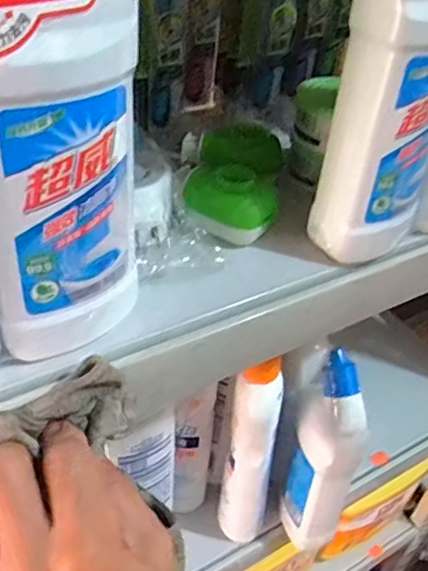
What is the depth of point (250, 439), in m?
0.537
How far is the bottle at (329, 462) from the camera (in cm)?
56.1
